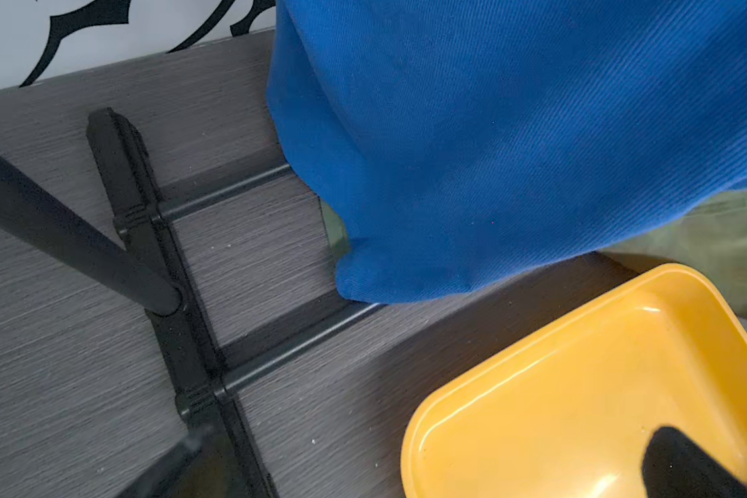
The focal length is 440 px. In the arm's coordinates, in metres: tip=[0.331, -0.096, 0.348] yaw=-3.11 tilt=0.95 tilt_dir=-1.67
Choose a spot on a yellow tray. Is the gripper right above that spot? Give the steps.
Yellow tray: at (526, 440)
Where the gripper would land: (357, 447)
Error right in the picture: about 0.154 m
Error up in the picture: about 0.005 m
Picture right, in the arm's axes = (cos(yaw), sin(yaw)) = (cos(-3.11), sin(-3.11)) = (-1.000, -0.032)
Picture up, in the arm's axes = (-sin(yaw), cos(yaw)) = (0.032, -1.000)
Move = error right * picture right + error up * picture up = 0.154 * (-1.000, -0.032) + 0.005 * (0.032, -1.000) = (-0.154, -0.010) m
Target = tip + move = (0.331, -0.096) + (-0.154, -0.010) = (0.177, -0.106) m
Length of the move = sqrt((-0.154)^2 + (-0.010)^2) = 0.154 m
Lined up (within 0.02 m)? 0.154 >= 0.02, so no
